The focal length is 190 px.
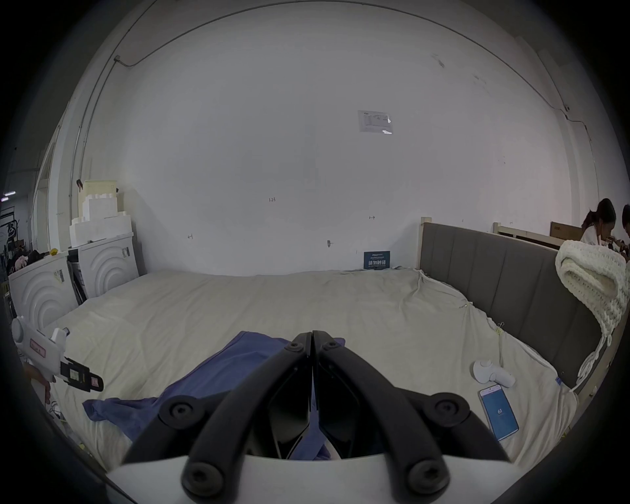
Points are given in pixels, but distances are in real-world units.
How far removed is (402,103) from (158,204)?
6.438ft

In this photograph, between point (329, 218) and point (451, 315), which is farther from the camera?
point (329, 218)

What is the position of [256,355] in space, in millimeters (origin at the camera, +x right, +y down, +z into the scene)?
(-158, 275, 433)

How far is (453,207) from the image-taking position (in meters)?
1.085

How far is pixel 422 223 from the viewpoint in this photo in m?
1.029

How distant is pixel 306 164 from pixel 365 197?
40.9 cm

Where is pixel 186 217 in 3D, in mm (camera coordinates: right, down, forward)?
(-926, -253, 1123)

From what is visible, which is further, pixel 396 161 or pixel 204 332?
pixel 396 161

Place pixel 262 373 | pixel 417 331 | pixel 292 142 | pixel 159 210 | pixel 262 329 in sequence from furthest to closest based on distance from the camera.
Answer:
pixel 159 210 → pixel 292 142 → pixel 262 329 → pixel 417 331 → pixel 262 373

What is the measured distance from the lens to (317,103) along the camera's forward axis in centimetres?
95.3

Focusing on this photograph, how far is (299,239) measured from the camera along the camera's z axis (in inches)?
45.22

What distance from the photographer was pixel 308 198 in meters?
1.096

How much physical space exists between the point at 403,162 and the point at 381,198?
0.980 ft

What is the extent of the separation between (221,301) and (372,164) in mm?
1130

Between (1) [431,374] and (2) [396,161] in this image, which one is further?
(2) [396,161]

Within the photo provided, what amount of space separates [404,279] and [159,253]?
5.812 ft

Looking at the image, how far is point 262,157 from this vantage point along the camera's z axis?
3.413 ft

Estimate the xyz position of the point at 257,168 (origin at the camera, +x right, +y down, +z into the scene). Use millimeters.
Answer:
(-364, -525, 1057)

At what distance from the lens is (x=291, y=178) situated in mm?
1071

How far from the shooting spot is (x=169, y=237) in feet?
3.790

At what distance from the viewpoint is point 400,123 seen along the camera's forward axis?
0.969 m

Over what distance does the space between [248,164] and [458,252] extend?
125.5 centimetres

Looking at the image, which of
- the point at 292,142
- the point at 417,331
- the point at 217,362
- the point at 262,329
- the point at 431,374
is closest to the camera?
the point at 431,374
